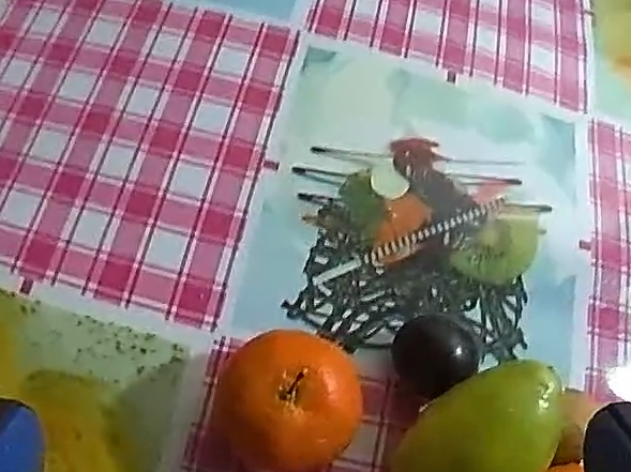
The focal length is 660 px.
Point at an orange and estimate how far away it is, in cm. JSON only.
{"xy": [289, 402], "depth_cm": 16.1}
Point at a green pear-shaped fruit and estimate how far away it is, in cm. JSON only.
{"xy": [480, 446], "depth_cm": 15.8}
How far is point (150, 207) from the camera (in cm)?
21.4
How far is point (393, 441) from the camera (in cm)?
19.2
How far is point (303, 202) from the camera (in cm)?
22.4
